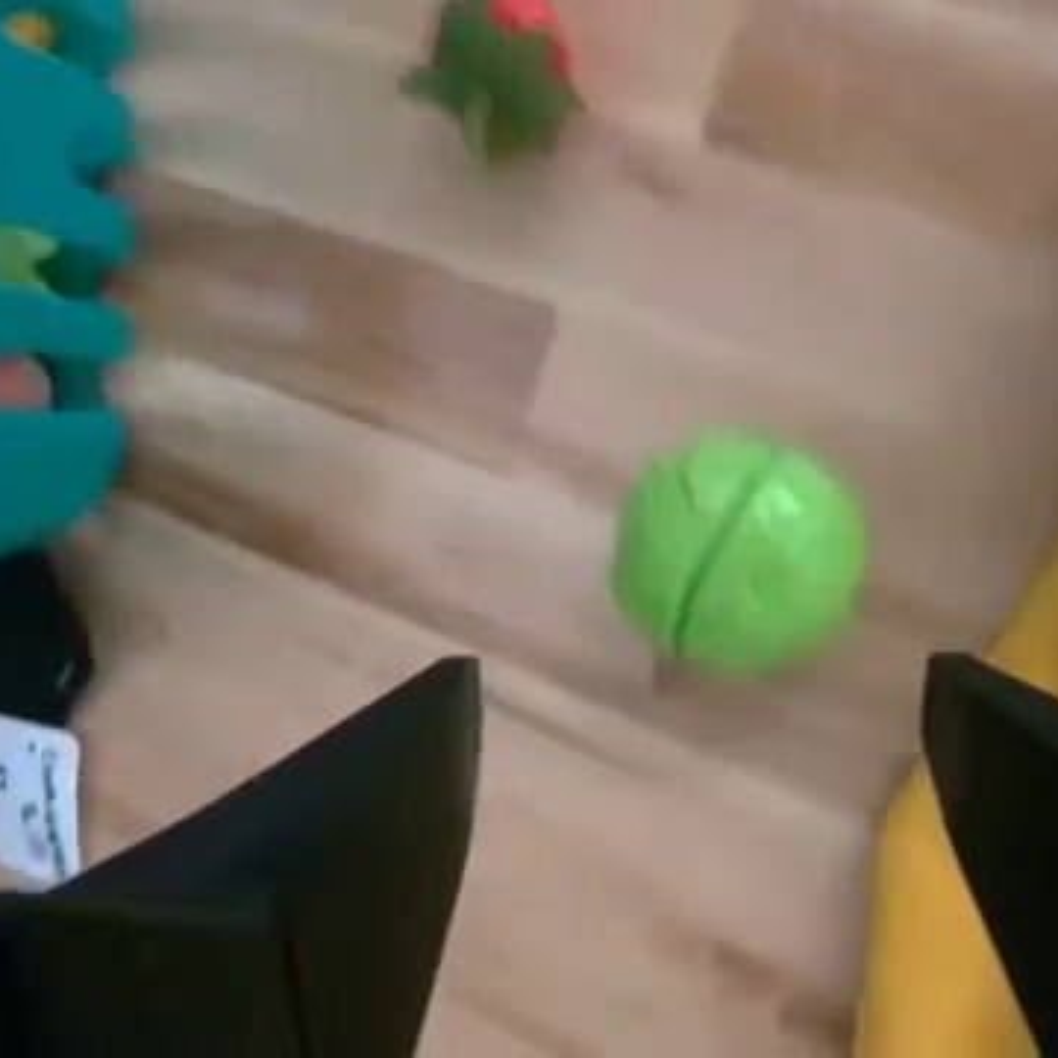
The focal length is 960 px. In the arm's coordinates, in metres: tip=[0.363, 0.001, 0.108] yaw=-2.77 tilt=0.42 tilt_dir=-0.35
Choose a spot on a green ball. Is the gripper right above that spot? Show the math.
Green ball: at (739, 562)
Where the gripper would land: (811, 593)
Error right in the picture ≈ -0.013 m
Error up in the picture ≈ 0.006 m
Picture right, in the arm's axes = (cos(yaw), sin(yaw)) = (cos(-2.77), sin(-2.77)) = (-0.932, -0.363)
Picture up, in the arm's axes = (-sin(yaw), cos(yaw)) = (0.363, -0.932)
Move = error right × picture right + error up × picture up = -0.013 × (-0.932, -0.363) + 0.006 × (0.363, -0.932) = (0.014, -0.001) m
Goal = tip + move = (0.363, 0.001) + (0.014, -0.001) = (0.377, 0.000) m
Length of the move = √(0.014² + (-0.001)²) = 0.014 m
Lined up (within 0.02 m)? 0.014 < 0.02, so yes
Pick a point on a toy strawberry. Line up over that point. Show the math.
Toy strawberry: at (498, 74)
Where the gripper would land: (811, 593)
Error right in the picture ≈ -0.067 m
Error up in the picture ≈ 0.104 m
Picture right, in the arm's axes = (cos(yaw), sin(yaw)) = (cos(-2.77), sin(-2.77)) = (-0.932, -0.363)
Picture up, in the arm's axes = (-sin(yaw), cos(yaw)) = (0.363, -0.932)
Move = error right × picture right + error up × picture up = -0.067 × (-0.932, -0.363) + 0.104 × (0.363, -0.932) = (0.100, -0.073) m
Goal = tip + move = (0.363, 0.001) + (0.100, -0.073) = (0.463, -0.072) m
Length of the move = √(0.100² + (-0.073)²) = 0.124 m
Lined up before the move (within 0.02 m)? 0.124 ≥ 0.02, so no
